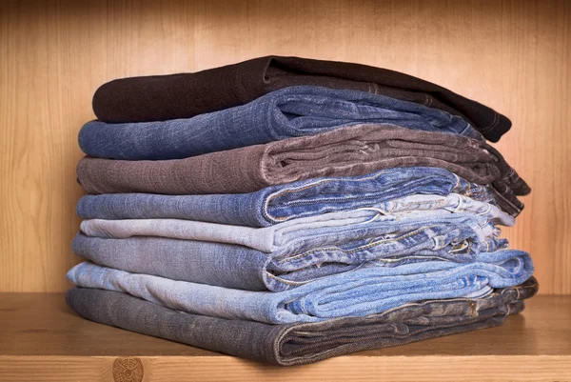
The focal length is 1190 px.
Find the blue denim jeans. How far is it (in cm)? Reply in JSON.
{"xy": [323, 292], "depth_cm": 98.9}
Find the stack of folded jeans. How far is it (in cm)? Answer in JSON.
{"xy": [295, 212], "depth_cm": 98.3}
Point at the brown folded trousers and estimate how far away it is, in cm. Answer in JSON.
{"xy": [305, 162], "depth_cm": 99.5}
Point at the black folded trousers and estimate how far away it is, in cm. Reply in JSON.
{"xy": [302, 334], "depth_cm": 96.4}
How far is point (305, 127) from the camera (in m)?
1.002
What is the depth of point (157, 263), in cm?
110.1
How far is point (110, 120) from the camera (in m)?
1.213
